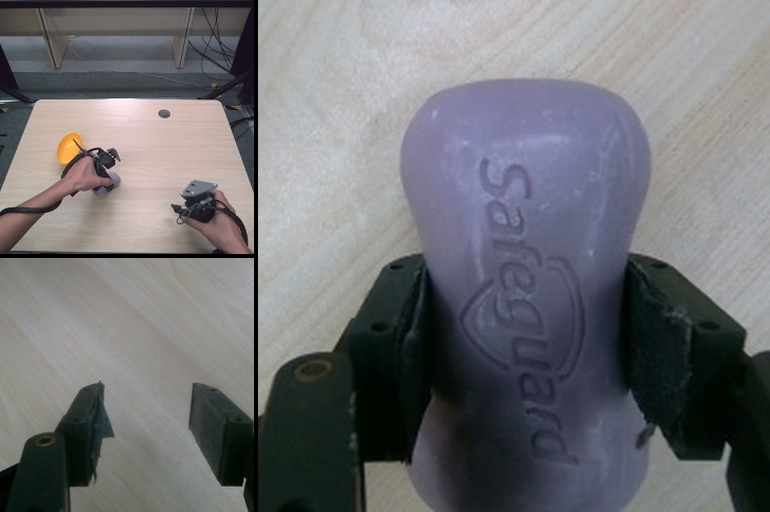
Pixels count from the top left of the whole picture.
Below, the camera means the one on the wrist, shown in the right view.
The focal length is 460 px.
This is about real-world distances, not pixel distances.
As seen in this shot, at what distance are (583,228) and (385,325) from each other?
0.112 ft

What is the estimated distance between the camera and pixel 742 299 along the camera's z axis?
0.422 ft

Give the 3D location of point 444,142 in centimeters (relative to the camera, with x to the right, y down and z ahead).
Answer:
(-1.1, -1.8, 7.2)

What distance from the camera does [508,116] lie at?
72mm

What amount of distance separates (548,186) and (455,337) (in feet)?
0.10

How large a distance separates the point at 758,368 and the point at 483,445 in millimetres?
45

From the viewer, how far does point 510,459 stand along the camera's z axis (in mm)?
79

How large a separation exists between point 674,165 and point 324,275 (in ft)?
0.31

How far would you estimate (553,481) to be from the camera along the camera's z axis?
79 millimetres

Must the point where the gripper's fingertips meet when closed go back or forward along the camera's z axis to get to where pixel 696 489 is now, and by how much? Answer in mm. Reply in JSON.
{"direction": "forward", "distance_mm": 21}

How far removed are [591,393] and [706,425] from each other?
18 mm

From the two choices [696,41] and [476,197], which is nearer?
[476,197]

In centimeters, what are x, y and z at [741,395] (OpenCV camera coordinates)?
(3.3, 2.0, 6.8)

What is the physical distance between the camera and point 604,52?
11.5 cm

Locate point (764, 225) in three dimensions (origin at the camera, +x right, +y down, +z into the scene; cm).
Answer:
(6.6, -0.8, 12.6)

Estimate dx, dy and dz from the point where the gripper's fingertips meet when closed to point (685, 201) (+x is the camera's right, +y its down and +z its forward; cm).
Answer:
(4.2, -2.2, 0.9)

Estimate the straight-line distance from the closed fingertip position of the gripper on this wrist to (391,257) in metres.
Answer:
0.04

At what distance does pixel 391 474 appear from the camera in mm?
116

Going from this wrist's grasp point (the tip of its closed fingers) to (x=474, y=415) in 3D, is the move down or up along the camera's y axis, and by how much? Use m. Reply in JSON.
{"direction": "down", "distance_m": 0.020}

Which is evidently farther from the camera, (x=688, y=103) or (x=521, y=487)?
(x=688, y=103)

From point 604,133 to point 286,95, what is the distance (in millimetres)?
79

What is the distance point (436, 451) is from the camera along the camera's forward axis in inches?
3.34

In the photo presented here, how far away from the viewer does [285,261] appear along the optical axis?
0.370 feet

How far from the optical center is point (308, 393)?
0.06 meters

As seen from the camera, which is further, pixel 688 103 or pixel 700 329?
pixel 688 103
